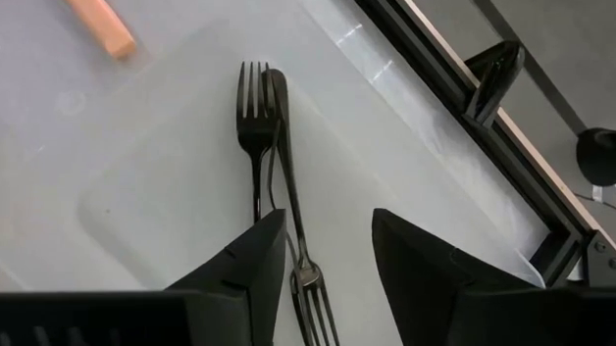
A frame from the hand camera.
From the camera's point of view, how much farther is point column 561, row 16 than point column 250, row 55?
Approximately 117.3 centimetres.
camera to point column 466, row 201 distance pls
Somewhere near 25.8 centimetres.
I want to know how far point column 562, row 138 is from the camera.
135.0 centimetres from the camera.
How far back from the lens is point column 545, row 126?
It's 133.7 centimetres away.
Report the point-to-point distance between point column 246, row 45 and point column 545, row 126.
Looks like 153.0 centimetres.
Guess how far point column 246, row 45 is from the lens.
Depth: 23.0 centimetres.
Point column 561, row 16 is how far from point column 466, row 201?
About 168.2 centimetres, straight-line.
